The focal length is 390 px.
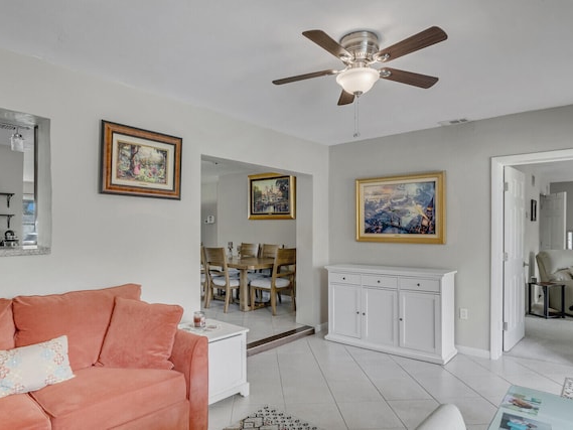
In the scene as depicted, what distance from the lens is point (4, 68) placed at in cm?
231

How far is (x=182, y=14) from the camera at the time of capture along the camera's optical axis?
195 centimetres

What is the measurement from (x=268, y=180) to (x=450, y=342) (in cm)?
401

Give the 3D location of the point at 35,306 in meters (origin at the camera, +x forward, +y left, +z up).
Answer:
(2.23, 1.47, -0.54)

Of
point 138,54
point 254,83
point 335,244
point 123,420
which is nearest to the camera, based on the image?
point 123,420

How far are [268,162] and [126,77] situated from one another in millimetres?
1719

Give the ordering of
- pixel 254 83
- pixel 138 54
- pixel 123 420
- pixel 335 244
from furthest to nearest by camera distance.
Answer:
pixel 335 244
pixel 254 83
pixel 138 54
pixel 123 420

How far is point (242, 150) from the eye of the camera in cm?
382

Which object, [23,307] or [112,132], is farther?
[112,132]

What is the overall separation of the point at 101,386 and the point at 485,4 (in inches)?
108

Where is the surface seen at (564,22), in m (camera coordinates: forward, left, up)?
(2.04, -1.45, 1.00)

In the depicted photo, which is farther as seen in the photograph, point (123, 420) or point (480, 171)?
point (480, 171)

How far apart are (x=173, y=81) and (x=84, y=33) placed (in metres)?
0.76

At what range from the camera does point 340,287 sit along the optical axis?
432 centimetres

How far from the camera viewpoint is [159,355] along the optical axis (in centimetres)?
232

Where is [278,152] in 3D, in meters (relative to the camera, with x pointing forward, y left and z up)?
(4.26, 0.09, 0.69)

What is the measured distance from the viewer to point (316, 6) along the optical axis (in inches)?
73.5

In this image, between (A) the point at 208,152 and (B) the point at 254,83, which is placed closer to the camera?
(B) the point at 254,83

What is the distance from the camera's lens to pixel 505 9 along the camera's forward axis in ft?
6.28

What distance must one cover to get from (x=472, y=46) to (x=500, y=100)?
1.22 meters

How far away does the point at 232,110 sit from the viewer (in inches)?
138

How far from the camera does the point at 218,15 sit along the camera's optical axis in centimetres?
195

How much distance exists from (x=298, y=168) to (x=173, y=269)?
199 cm
